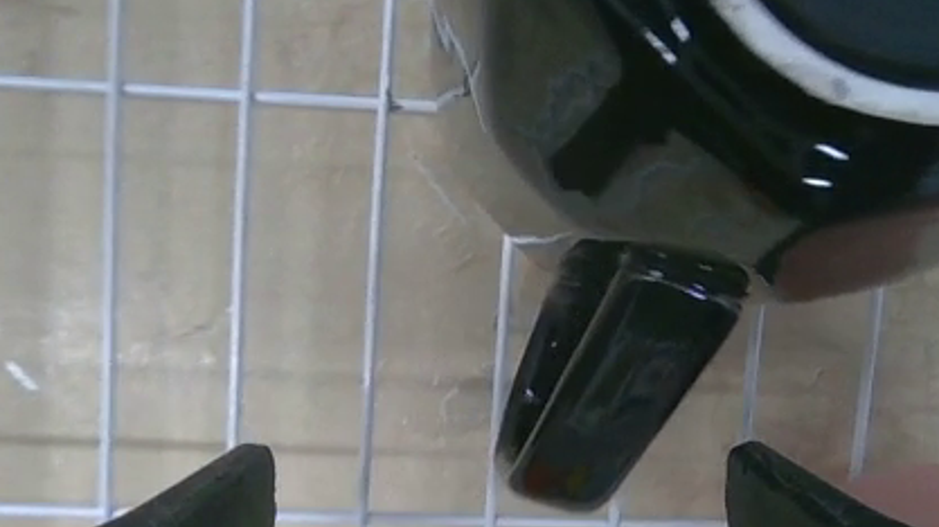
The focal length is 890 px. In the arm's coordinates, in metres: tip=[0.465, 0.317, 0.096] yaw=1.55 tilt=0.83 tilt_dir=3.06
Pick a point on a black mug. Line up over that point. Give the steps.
Black mug: pixel (777, 59)
Where the gripper would land: (499, 463)
Gap right in the image ≈ 0.016 m
Gap up in the image ≈ 0.044 m
Image right, in the arm's axes = (cos(yaw), sin(yaw)) = (cos(1.55), sin(1.55)) = (0.021, 1.000)
Image up, in the arm's axes = (-sin(yaw), cos(yaw)) = (-1.000, 0.021)
Move = gap right × image right + gap up × image up = 0.016 × (0.021, 1.000) + 0.044 × (-1.000, 0.021) = (-0.044, 0.017) m
Goal = tip + move = (0.465, 0.317) + (-0.044, 0.017) = (0.421, 0.334) m
Distance to move = √((-0.044)² + 0.017²) = 0.047 m
Lined up before the move (within 0.02 m)? 0.047 ≥ 0.02, so no
